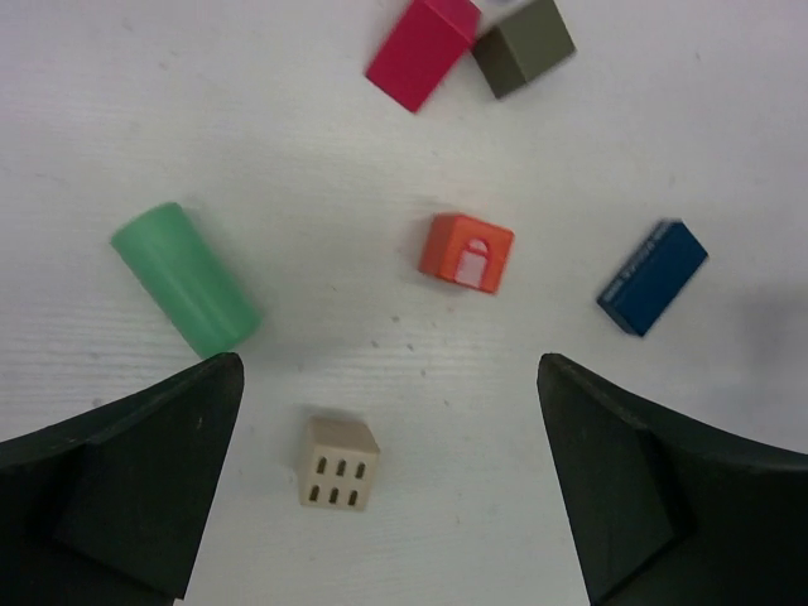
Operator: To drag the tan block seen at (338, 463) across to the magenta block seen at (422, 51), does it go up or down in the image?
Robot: up
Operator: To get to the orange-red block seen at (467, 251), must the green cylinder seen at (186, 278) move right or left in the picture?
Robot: right
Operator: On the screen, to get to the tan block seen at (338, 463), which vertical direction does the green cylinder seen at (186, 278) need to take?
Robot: down
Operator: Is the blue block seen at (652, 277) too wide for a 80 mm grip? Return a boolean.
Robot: false
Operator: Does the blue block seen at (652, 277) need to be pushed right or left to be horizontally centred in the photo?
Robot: left
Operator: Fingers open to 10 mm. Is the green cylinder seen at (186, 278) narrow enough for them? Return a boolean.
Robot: false
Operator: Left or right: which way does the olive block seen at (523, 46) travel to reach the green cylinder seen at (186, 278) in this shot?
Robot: left
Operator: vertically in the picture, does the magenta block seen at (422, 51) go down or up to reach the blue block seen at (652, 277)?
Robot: down
